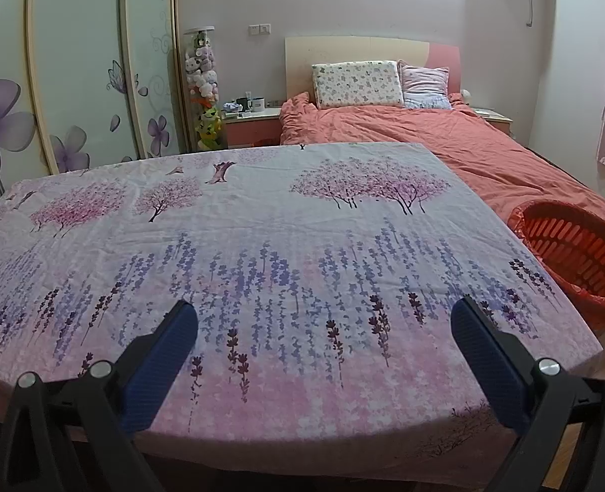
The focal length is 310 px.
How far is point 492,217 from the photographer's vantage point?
0.371 m

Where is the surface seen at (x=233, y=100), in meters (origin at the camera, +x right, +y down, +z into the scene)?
(-0.569, -1.142, 2.225)

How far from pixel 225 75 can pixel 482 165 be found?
1962 millimetres

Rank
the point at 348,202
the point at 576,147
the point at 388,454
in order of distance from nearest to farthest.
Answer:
the point at 388,454
the point at 348,202
the point at 576,147

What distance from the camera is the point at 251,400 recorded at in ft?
0.662

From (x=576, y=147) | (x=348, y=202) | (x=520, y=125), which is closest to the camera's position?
(x=348, y=202)

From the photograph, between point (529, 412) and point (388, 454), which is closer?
point (529, 412)

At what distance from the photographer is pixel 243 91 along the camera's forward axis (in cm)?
219.1

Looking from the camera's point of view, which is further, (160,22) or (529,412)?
(160,22)

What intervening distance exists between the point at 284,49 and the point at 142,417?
247.9 centimetres

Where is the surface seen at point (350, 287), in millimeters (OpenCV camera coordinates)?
(46, 40, 291)

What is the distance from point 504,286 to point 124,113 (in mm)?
1804

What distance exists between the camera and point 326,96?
195.8cm

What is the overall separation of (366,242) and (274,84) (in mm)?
2234

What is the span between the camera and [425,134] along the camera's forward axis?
1545mm

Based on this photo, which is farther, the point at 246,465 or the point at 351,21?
the point at 351,21

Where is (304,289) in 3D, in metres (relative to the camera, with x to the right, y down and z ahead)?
(0.001, 0.041, 0.294)

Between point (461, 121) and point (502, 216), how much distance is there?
127.9 cm

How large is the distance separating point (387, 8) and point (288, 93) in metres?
1.082

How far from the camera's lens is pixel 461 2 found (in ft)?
5.682

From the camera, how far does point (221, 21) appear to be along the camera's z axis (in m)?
1.837

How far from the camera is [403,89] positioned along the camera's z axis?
2.015 meters

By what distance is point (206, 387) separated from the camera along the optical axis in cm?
21.0
